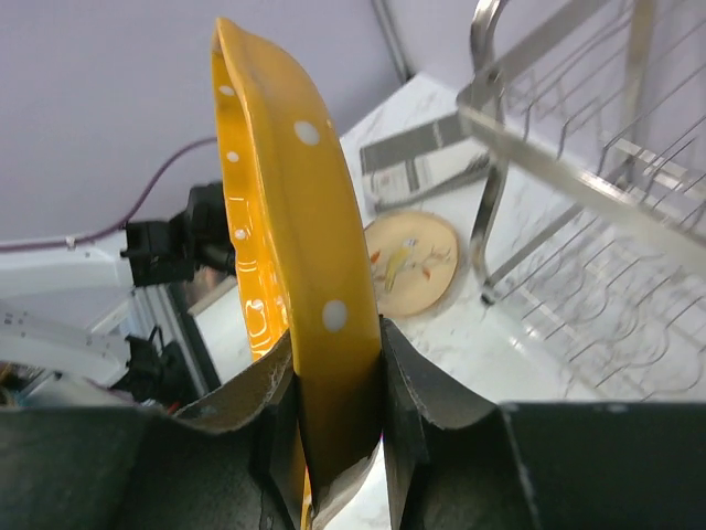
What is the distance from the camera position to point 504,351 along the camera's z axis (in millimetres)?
594

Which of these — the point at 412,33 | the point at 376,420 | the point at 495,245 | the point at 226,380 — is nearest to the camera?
the point at 376,420

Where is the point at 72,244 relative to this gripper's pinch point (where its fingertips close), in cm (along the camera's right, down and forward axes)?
(-32.6, -4.6, 35.4)

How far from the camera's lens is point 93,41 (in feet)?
2.177

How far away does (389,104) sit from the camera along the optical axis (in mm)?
940

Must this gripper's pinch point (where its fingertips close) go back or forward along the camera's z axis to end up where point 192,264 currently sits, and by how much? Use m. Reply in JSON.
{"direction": "forward", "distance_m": 0.408}

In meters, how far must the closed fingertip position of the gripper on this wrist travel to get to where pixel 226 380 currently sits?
0.669

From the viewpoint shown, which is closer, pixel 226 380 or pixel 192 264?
pixel 192 264

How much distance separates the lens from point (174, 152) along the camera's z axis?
0.838 metres

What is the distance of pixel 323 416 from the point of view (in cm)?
10.0

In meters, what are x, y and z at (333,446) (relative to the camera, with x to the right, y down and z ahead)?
(-0.004, 0.043, 0.102)

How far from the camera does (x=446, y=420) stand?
0.217 ft

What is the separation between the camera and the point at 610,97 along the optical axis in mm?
542

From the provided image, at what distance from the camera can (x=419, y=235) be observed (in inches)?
28.73

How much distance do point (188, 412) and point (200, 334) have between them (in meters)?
0.814

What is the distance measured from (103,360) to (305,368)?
64.3 cm

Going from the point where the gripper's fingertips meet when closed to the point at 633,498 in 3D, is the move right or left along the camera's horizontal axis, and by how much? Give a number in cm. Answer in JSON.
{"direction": "right", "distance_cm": 2.2}

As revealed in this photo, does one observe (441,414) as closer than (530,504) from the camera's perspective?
No

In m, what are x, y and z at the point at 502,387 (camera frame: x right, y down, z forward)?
(0.202, 0.161, 0.574)

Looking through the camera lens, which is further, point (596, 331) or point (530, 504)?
point (596, 331)

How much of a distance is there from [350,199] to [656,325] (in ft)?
1.913

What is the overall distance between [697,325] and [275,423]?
625 millimetres

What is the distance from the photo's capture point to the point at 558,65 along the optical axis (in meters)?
0.588

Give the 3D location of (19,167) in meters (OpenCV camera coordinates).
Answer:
(-0.558, -0.166, 0.718)

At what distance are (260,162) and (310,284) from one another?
0.098 ft

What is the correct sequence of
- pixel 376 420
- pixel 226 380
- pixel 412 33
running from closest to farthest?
pixel 376 420, pixel 226 380, pixel 412 33

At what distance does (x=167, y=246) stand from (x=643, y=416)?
1.828ft
